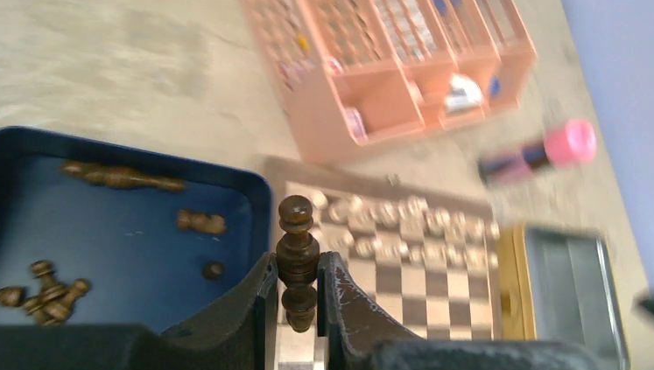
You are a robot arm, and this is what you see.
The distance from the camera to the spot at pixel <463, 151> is 50.5 cm.
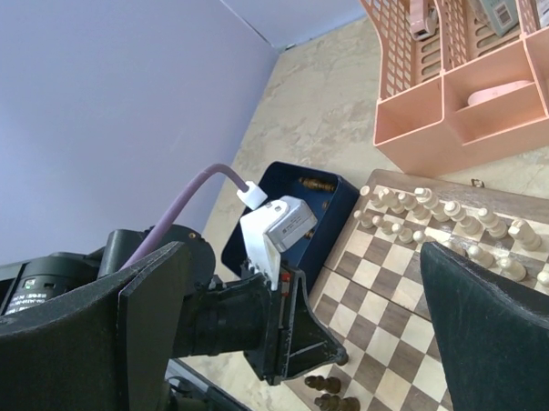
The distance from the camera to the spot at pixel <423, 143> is 40.9 cm.
